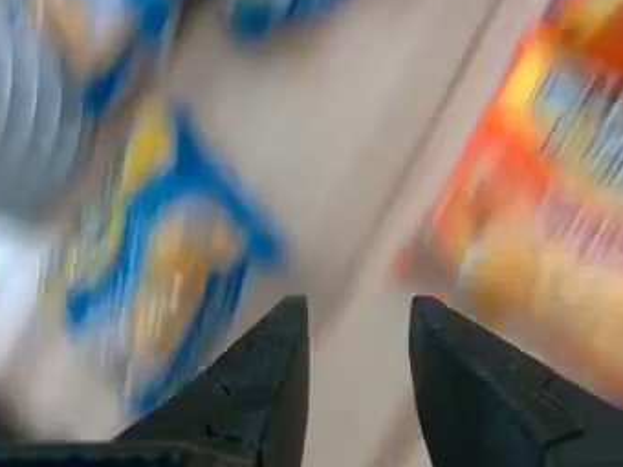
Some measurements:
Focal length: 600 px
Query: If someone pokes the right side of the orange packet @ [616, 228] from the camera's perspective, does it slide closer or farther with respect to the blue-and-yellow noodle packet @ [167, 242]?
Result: Closer.
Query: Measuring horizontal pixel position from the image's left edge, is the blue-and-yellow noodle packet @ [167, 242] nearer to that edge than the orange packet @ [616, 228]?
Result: Yes.
